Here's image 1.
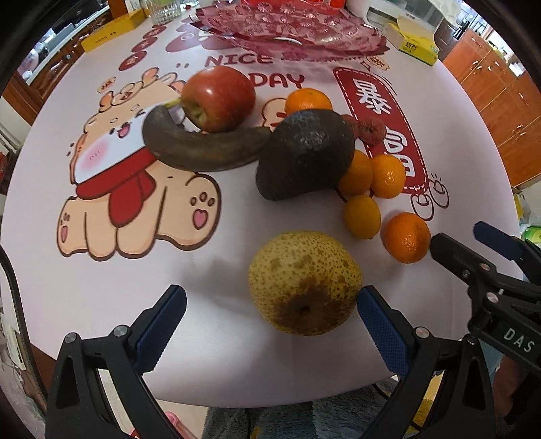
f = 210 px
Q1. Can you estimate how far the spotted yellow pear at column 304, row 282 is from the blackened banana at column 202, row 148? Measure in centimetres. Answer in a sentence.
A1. The distance of the blackened banana at column 202, row 148 from the spotted yellow pear at column 304, row 282 is about 12.3 cm.

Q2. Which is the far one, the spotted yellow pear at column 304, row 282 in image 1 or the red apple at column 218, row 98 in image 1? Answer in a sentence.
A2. From the camera's viewpoint, the farther of the spotted yellow pear at column 304, row 282 in image 1 and the red apple at column 218, row 98 in image 1 is the red apple.

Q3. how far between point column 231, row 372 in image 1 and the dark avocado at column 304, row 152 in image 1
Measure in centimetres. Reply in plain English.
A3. Straight-line distance, point column 231, row 372 in image 1 to the dark avocado at column 304, row 152 in image 1: 17.3 cm.

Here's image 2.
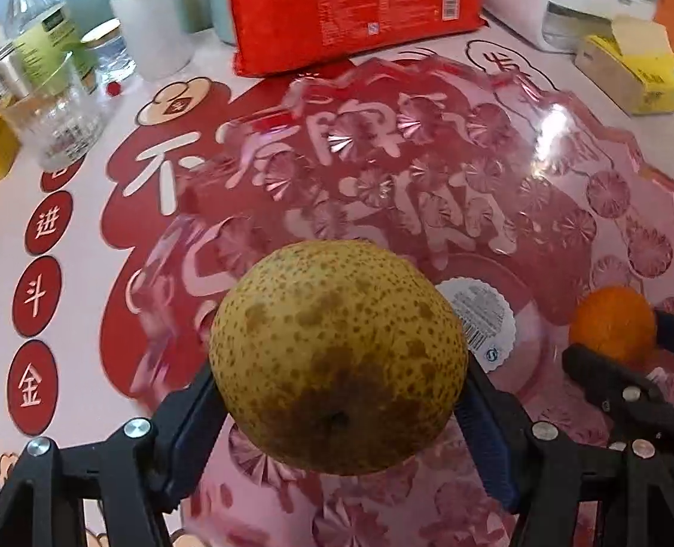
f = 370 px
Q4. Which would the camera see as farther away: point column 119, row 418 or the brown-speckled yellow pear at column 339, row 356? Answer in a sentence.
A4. Comparing point column 119, row 418 with the brown-speckled yellow pear at column 339, row 356, the object at greater depth is point column 119, row 418.

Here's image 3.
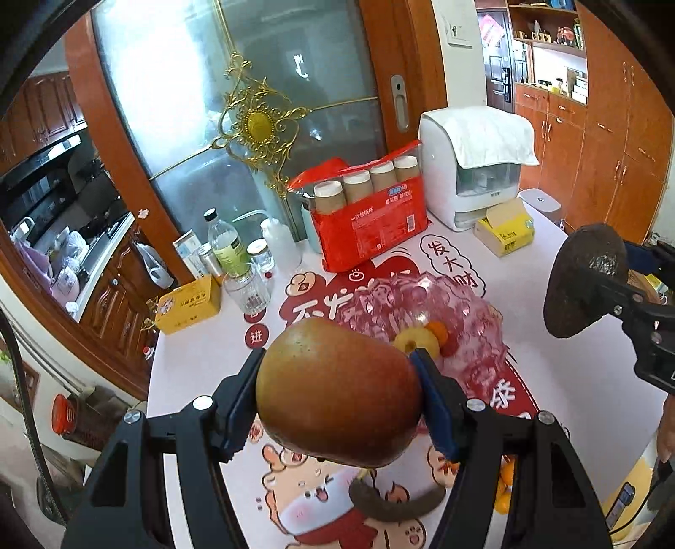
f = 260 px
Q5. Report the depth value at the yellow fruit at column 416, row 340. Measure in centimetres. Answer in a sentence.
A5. The yellow fruit at column 416, row 340 sits 36.4 cm from the camera.

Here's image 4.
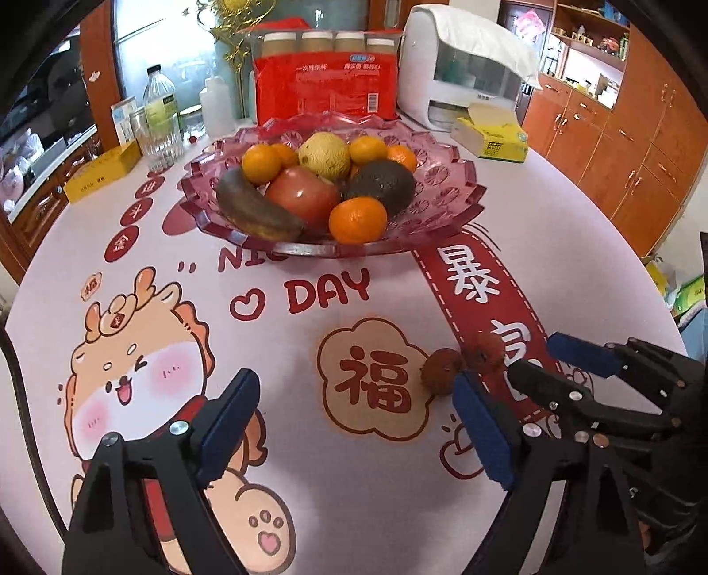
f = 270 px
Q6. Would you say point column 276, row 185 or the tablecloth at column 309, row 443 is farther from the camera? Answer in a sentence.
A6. Of point column 276, row 185 and the tablecloth at column 309, row 443, the one sitting further away is point column 276, row 185.

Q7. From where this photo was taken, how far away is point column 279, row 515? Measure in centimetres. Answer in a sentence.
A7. The scene depth at point column 279, row 515 is 11.9 cm.

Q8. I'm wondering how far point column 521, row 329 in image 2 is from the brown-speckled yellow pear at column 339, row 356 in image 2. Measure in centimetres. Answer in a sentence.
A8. The 3D distance between the brown-speckled yellow pear at column 339, row 356 in image 2 and point column 521, row 329 in image 2 comes to 14.4 cm.

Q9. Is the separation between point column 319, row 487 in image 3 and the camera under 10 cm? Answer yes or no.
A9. no

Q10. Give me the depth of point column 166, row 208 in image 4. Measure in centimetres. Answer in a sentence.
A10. Relative to the camera, point column 166, row 208 in image 4 sits at a depth of 27.8 cm.

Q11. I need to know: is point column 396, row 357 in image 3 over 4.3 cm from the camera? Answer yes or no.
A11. yes

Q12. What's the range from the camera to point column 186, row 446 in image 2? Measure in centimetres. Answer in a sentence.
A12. Along the camera's viewing axis, point column 186, row 446 in image 2 is 7.2 cm out.

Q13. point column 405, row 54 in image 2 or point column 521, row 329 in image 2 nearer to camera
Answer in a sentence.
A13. Of point column 405, row 54 in image 2 and point column 521, row 329 in image 2, nearest the camera position is point column 521, row 329 in image 2.

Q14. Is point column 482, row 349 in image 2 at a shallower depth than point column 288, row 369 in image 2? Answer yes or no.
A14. no

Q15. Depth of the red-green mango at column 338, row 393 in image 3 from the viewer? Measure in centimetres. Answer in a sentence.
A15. The distance from the camera to the red-green mango at column 338, row 393 in image 3 is 7.6 cm.

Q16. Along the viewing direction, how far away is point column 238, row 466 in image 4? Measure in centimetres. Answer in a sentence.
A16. The picture puts point column 238, row 466 in image 4 at a depth of 13.5 cm.

